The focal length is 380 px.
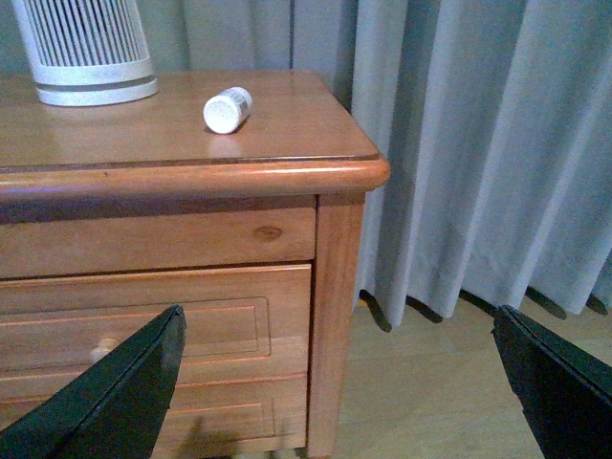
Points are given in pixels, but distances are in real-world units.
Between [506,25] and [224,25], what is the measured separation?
42.6 centimetres

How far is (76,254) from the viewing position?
316mm

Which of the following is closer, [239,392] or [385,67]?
[239,392]

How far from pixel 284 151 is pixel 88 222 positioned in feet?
0.54

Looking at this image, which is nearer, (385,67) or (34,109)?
(34,109)

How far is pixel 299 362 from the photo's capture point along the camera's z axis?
1.323 feet

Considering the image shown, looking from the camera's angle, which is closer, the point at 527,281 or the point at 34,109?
the point at 34,109

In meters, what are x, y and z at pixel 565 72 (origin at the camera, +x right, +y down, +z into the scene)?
(0.427, -0.267, 0.621)

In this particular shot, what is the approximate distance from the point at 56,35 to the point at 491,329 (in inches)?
19.27

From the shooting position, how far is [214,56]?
61.1cm

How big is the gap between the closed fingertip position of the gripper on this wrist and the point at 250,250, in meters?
0.23

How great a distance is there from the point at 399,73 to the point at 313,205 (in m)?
0.44

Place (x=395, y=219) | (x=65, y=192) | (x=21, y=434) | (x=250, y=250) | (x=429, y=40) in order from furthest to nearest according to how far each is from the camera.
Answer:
1. (x=395, y=219)
2. (x=429, y=40)
3. (x=250, y=250)
4. (x=65, y=192)
5. (x=21, y=434)

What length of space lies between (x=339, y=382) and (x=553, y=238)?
0.63 m

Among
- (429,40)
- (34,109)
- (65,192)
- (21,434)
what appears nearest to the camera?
(21,434)

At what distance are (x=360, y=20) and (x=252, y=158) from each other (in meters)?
0.40

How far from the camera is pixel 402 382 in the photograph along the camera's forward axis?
0.71m

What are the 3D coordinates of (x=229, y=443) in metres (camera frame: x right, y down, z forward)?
(-0.098, 0.267, 0.482)

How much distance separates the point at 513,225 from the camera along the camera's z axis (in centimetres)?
76.3

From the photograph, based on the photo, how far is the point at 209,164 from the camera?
0.906 feet

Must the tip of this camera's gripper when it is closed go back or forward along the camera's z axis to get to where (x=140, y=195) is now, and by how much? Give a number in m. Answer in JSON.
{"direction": "forward", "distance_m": 0.174}

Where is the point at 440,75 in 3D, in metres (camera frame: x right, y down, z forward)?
(0.209, -0.248, 0.590)

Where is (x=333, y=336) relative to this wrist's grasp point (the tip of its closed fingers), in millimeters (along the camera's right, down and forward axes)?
(19, 80, 282)

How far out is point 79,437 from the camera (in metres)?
0.06

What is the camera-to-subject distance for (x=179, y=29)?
59.5 centimetres

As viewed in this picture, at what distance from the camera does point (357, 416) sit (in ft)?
2.11

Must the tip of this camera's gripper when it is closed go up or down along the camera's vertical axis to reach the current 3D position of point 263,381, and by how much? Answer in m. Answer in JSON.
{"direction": "down", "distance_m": 0.139}
